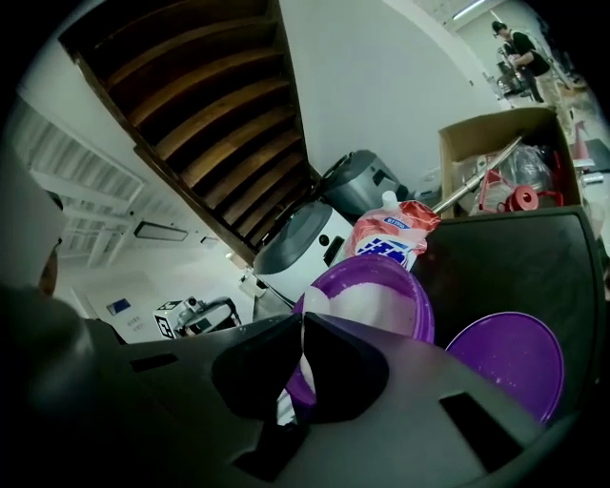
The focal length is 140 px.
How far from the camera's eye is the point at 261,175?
1436mm

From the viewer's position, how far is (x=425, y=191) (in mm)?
666

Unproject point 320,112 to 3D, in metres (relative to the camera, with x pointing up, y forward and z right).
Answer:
(1.189, 1.040, 0.160)

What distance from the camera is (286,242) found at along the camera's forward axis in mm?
591

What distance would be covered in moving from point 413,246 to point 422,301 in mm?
180

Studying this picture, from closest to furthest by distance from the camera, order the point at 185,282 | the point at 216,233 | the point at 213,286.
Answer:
the point at 216,233 → the point at 185,282 → the point at 213,286

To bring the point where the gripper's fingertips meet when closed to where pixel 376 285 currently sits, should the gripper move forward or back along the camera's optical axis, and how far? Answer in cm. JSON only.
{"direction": "forward", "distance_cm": 7.6}

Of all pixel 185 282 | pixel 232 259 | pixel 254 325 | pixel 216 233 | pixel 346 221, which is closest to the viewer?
pixel 254 325

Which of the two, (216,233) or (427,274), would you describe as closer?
(427,274)

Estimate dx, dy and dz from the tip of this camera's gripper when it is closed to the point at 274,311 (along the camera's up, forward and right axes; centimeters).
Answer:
(-139.7, 276.7, -59.3)

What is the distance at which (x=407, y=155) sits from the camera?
2.974ft

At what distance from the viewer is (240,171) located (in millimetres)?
1171

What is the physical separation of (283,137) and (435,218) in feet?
5.148

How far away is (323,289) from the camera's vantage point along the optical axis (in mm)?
216

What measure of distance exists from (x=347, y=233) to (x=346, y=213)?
15.75 inches

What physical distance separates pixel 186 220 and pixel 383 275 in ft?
11.321

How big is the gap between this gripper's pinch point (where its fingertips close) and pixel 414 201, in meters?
0.245

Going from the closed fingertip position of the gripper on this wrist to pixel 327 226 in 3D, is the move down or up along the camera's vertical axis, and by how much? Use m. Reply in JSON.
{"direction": "up", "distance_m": 0.133}

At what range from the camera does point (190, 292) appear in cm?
229.2

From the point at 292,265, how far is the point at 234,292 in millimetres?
3893

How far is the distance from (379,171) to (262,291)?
452.3cm

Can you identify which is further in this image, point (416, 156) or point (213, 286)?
point (213, 286)

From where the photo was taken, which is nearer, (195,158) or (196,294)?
(195,158)

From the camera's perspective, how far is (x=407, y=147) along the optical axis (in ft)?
2.797

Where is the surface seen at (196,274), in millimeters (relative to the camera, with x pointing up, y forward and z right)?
(-726, 2910, -2508)

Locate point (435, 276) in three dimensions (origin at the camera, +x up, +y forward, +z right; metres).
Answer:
(-0.064, 0.213, 0.251)

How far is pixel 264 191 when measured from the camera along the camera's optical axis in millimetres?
1472
